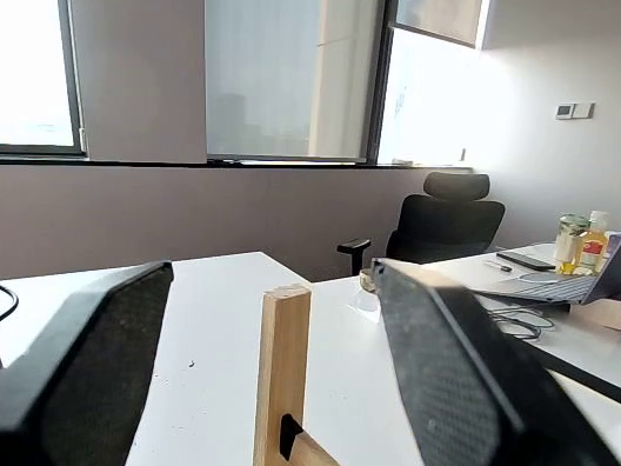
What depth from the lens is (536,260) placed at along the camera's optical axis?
1063 millimetres

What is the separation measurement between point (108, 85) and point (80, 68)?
0.288 ft

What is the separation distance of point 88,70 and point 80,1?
18.9cm

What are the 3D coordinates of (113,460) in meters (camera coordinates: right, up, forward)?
(-0.040, -0.046, 0.068)

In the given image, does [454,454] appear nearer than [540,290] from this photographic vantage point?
Yes

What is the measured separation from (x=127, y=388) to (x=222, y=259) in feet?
2.93

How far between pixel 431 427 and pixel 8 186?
4.698 feet

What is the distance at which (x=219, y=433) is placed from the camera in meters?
0.40

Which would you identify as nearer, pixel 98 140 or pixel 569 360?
pixel 569 360

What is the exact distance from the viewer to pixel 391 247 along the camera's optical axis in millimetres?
1808

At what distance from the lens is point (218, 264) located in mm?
903

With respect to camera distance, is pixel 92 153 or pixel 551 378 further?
pixel 92 153

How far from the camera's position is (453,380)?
6.4cm

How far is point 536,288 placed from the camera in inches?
32.22

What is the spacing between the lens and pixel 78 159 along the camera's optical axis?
1215mm

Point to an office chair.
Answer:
(443, 222)

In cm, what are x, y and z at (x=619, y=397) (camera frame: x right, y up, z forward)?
(44.1, -23.5, 52.4)

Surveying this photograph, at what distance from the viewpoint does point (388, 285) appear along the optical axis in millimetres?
93
